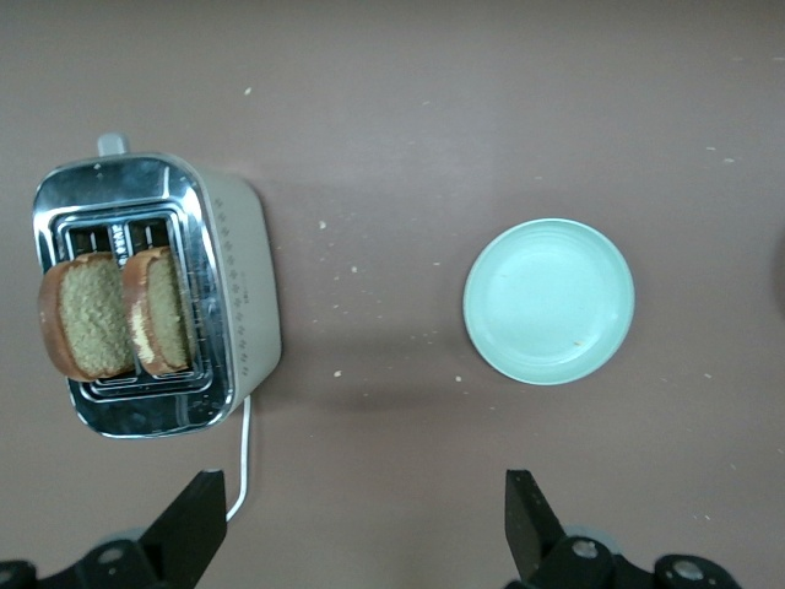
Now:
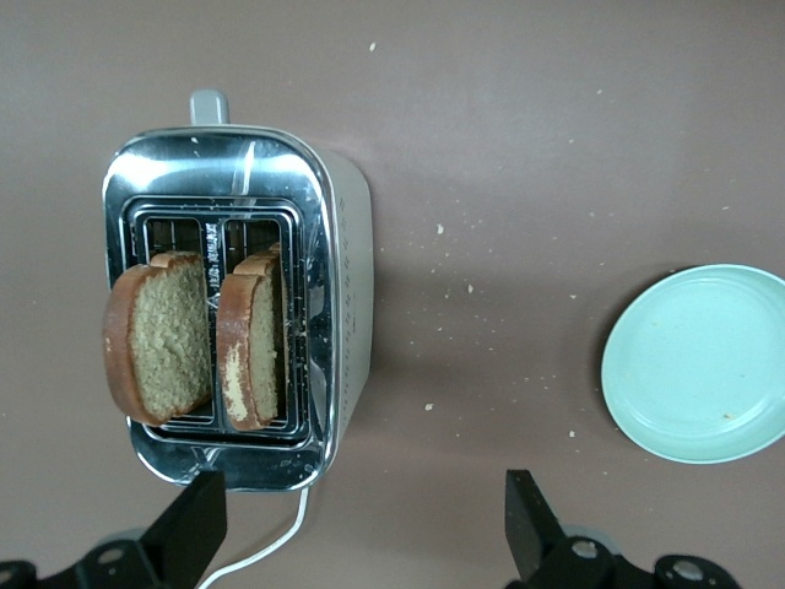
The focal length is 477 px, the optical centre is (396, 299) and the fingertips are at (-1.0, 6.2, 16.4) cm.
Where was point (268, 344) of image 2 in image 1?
[170, 309]
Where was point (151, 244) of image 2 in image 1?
[75, 249]
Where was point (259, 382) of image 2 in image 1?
[162, 333]
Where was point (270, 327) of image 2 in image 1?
[171, 297]
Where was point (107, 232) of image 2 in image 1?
[39, 243]
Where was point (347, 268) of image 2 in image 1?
[230, 250]
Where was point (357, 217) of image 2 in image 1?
[244, 218]
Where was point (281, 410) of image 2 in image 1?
[189, 362]
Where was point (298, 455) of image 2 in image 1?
[206, 395]
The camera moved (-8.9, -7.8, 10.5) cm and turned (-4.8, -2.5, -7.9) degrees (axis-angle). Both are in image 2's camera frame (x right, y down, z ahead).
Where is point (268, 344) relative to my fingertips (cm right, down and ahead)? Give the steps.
In image 1: (170, 309)
Lens distortion: small
With the camera's turn undone = (170, 309) rotated by (4.8, 2.5, 7.9) degrees = (197, 240)
Shift in y = 240 − 344 = -104 px
Pixels from centre = 240 − 299 = -59 px
Depth = (focal length × move down − pixels from centre × move ahead) ÷ shift = (477 × (-7.8) − (-59) × 10.5) ÷ (-104) = (-3720.6 − (-619.5)) ÷ (-104) = -3101.1 ÷ (-104) = 29.8 cm
Right of the camera = (x − centre x) × depth ÷ focal length = (268 − 396) × 29.8 ÷ 477 = -8.0 cm
Down from the camera = (y − centre y) × depth ÷ focal length = (344 − 299) × 29.8 ÷ 477 = 2.8 cm
From the fingertips = (right, down, depth) − fingertips = (-8.0, 2.8, 29.8) − (-1.0, 6.2, 16.4) = (-7.0, -3.4, 13.4) cm
Between the fingers? no
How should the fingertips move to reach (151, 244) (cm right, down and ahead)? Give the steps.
In image 1: (75, 249)
Lens distortion: small
With the camera's turn undone = (75, 249) rotated by (4.8, 2.5, 7.9) degrees = (112, 168)
Shift in y = 168 − 244 = -76 px
Pixels from centre = 168 − 299 = -131 px
Depth = (focal length × move down − pixels from centre × move ahead) ÷ shift = (477 × (-7.8) − (-131) × 10.5) ÷ (-76) = (-3720.6 − (-1375.5)) ÷ (-76) = -2345.1 ÷ (-76) = 30.9 cm
Right of the camera ≈ -16.1 cm
Down from the camera ≈ -3.6 cm
From the fingertips = (right, down, depth) − fingertips = (-16.1, -3.6, 30.9) − (-1.0, 6.2, 16.4) = (-15.1, -9.8, 14.5) cm
Between the fingers? no
